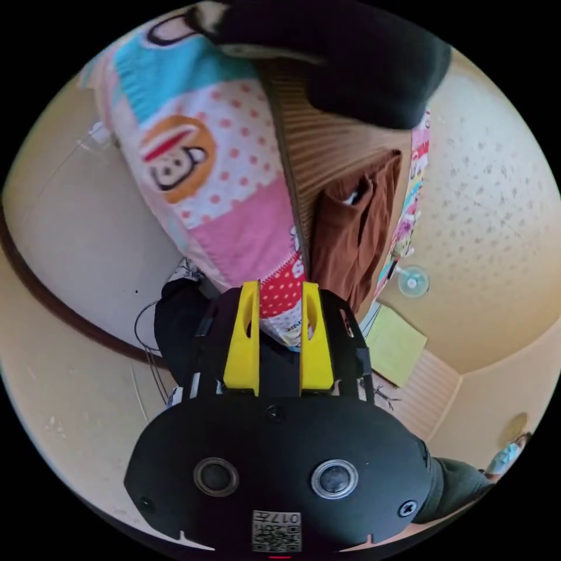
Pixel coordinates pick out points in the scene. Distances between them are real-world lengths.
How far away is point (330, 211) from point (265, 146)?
11.6cm

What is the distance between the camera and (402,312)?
2.001 metres

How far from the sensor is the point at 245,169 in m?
0.124

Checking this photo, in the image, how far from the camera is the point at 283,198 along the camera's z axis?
16.7cm

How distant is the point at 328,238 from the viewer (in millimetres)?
226

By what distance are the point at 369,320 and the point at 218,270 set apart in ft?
7.952

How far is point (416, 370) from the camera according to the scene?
1871mm

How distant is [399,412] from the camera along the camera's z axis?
1.640 meters

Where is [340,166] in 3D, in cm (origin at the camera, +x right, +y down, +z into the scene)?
(8.0, -16.7, 18.6)

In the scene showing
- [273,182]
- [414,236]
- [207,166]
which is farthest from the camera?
[414,236]

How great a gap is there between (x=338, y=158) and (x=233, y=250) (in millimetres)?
186

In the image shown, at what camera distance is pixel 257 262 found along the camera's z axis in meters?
0.199

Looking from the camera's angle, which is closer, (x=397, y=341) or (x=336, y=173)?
(x=336, y=173)

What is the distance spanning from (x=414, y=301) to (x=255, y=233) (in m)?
2.320

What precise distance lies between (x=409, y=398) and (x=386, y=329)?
4.007ft

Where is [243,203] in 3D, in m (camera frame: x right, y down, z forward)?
(-0.038, -0.081, 0.145)

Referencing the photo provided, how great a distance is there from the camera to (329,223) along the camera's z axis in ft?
0.691

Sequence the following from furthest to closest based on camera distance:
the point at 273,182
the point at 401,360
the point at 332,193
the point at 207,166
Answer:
the point at 401,360 → the point at 332,193 → the point at 273,182 → the point at 207,166

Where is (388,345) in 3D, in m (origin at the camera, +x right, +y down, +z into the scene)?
(1.495, 0.836, 1.984)

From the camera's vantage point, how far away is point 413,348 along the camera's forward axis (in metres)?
1.889

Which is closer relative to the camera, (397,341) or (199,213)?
(199,213)

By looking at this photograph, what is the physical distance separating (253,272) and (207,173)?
12.5 cm

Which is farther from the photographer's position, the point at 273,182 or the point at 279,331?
the point at 279,331
